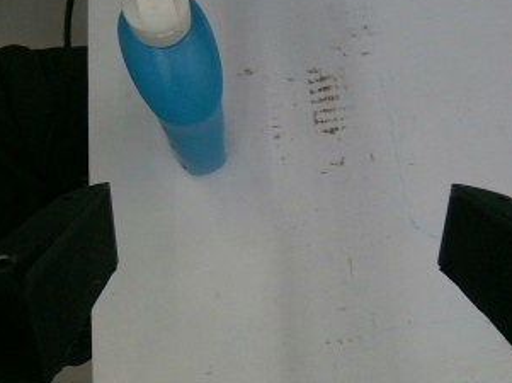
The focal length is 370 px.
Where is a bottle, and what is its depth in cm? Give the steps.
Location: (169, 50)
Edges: (136, 85), (218, 57)
Size in pixels = √((218 - 136)² + (85 - 57)²) = 87 px
True size ≈ 4.8 cm
Depth = focal length · true size / size in pixels = 370 · 4.8 / 87 = 20.4 cm
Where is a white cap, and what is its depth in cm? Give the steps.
Location: (157, 5)
Edges: (123, 11), (189, 11)
Size in pixels = 189 - 123 = 66 px
True size ≈ 3.3 cm
Depth = focal length · true size / size in pixels = 370 · 3.3 / 66 = 18.5 cm
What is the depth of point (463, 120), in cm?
37.4
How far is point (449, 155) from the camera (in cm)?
36.6
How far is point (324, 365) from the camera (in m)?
0.323
